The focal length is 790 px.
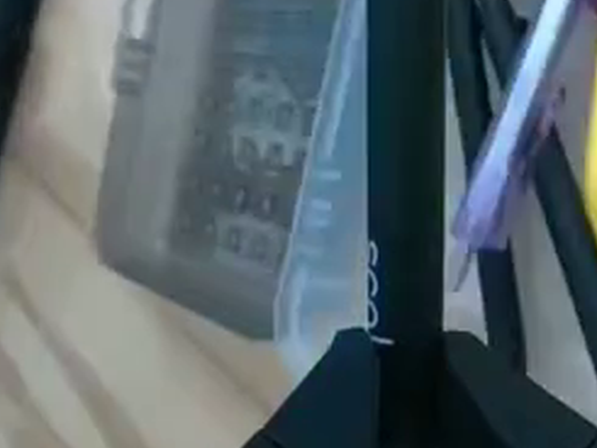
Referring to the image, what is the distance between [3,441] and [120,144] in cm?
19.8

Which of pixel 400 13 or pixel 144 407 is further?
pixel 144 407

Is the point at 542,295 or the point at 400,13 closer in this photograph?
the point at 400,13

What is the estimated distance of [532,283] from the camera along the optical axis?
21.1 cm

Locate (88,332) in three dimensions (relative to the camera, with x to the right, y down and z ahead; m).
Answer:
(-0.104, 0.054, 0.402)

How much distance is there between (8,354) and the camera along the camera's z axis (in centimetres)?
47.3

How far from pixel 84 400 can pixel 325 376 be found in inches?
13.24

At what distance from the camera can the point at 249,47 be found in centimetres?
32.1

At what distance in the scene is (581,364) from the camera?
19.9 centimetres

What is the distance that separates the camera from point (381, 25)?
0.327ft

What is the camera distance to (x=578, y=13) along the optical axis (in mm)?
192

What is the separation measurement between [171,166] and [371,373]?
0.279 metres

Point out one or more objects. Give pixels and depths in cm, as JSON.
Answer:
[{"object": "thin dark pen", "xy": [400, 74], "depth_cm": 9.9}]

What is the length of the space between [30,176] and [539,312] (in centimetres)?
34.8

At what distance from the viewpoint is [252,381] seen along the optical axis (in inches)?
11.87

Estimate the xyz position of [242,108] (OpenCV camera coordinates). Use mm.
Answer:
(-22, -46, 322)

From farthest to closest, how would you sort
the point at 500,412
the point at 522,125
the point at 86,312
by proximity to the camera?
the point at 86,312, the point at 522,125, the point at 500,412

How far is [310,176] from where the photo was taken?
0.231 m
